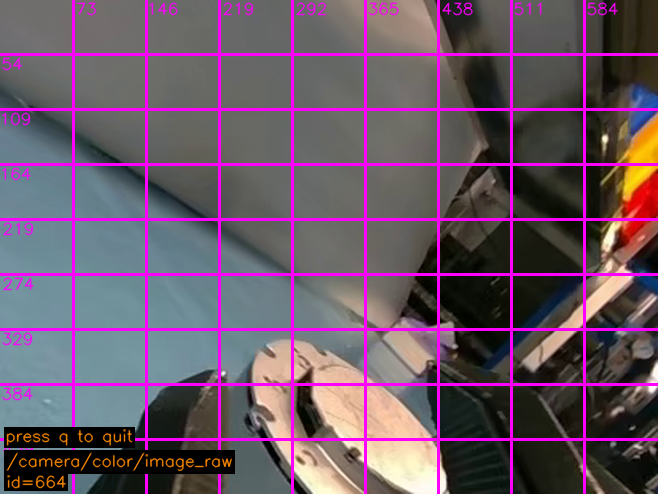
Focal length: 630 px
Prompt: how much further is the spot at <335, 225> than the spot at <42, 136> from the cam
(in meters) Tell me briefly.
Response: The spot at <335, 225> sits 0.418 meters further back.

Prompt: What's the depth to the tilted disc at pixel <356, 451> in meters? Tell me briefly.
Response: I'd estimate 0.193 meters.

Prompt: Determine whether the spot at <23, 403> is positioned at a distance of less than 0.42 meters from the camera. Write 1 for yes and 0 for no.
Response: 1

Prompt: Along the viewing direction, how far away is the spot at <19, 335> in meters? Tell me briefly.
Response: I'd estimate 0.230 meters.

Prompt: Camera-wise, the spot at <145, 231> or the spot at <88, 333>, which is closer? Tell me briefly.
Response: That's the spot at <88, 333>.

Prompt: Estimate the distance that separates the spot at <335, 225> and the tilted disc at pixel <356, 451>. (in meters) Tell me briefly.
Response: roughly 0.685 meters

